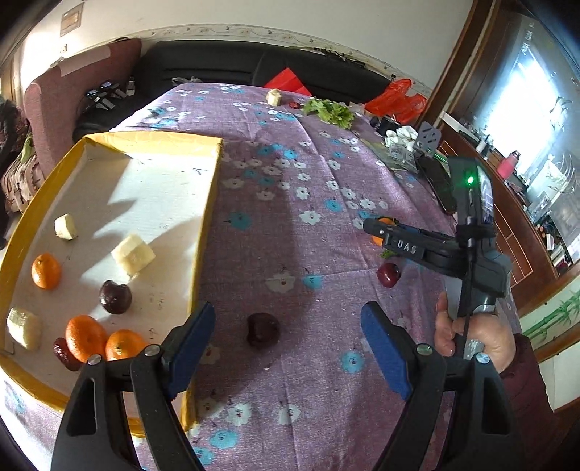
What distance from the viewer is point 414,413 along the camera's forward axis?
1.67 inches

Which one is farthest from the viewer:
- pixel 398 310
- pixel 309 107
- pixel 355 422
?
pixel 309 107

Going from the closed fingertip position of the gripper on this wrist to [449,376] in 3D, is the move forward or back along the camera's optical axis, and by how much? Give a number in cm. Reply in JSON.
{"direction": "back", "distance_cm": 7.4}

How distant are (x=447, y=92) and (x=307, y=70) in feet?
3.41

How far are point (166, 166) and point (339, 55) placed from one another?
1570 millimetres

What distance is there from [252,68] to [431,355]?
1512 mm

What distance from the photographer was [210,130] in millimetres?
340

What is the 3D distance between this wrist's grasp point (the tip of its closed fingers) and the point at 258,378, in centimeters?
7.9

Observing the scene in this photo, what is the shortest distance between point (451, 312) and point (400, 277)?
9.1cm

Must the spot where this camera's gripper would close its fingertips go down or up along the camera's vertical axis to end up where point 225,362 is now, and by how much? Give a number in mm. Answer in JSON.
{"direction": "down", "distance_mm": 59}

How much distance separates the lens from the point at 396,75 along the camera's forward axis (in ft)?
3.94

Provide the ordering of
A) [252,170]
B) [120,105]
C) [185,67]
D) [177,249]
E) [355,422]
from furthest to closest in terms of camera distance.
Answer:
[185,67], [120,105], [252,170], [177,249], [355,422]

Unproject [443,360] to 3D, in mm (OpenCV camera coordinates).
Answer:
(59, 44, 61)

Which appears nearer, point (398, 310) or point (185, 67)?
point (398, 310)

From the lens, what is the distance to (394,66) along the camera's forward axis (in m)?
1.15

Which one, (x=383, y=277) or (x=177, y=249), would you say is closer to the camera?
(x=177, y=249)

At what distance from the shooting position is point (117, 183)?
21.5 cm

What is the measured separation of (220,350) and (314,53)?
1.63 m

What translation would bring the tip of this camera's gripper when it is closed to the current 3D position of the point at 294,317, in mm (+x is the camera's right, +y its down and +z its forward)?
(6, 31, 62)

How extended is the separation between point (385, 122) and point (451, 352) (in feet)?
1.89

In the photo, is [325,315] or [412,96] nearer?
[325,315]

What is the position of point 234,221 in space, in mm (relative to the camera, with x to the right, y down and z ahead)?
(-59, -24, 238)

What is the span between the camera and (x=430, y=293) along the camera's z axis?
0.25 m

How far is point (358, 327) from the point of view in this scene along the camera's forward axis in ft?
0.66

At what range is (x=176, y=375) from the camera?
6.5cm

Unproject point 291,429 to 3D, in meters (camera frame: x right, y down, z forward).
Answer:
(0.002, 0.146, 0.130)

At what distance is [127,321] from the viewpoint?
0.14 meters
